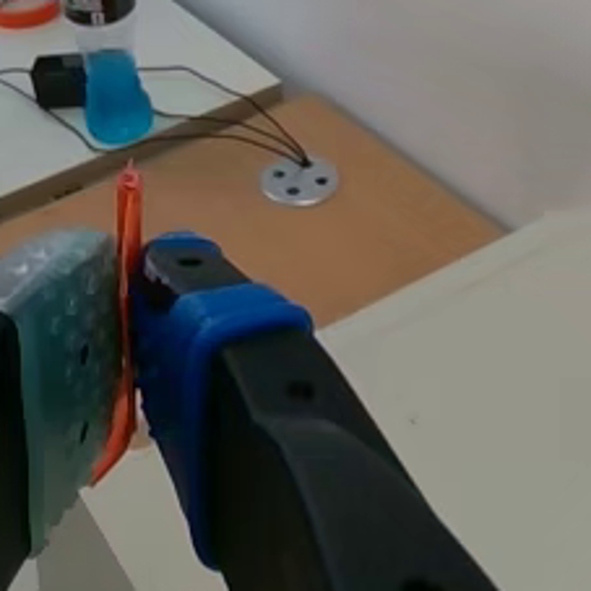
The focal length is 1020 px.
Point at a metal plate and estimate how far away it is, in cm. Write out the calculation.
Location: (295, 186)
Endpoints: (261, 183), (337, 183)
Size in the image = 337 - 261 = 76 px
Physical size: about 7.2 cm
Distance = focal length * physical size / size in the image = 1020 * 7.2 / 76 = 96.6 cm
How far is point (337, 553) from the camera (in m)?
0.069
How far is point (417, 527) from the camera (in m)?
0.072
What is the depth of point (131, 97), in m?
1.029
